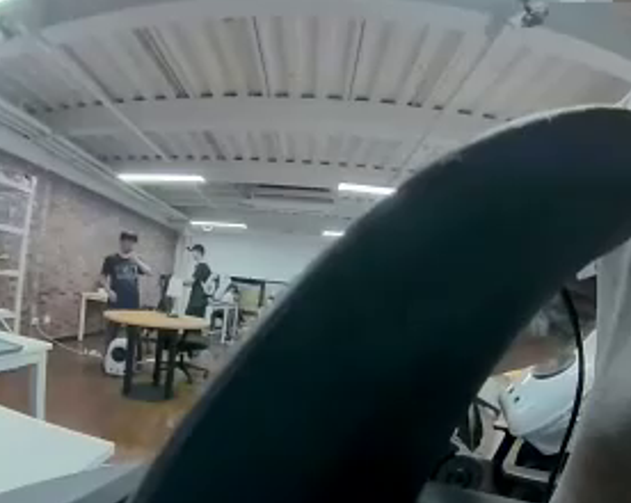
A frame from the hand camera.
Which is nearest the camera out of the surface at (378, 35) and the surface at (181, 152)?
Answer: the surface at (378, 35)
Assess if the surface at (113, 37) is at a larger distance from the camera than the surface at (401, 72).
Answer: no
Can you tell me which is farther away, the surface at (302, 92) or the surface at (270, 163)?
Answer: the surface at (270, 163)
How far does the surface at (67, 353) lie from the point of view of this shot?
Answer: ~3.39 meters
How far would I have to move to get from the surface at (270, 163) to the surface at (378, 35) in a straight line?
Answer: ~2.67 meters
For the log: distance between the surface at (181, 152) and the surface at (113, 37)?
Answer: ~2.40 meters
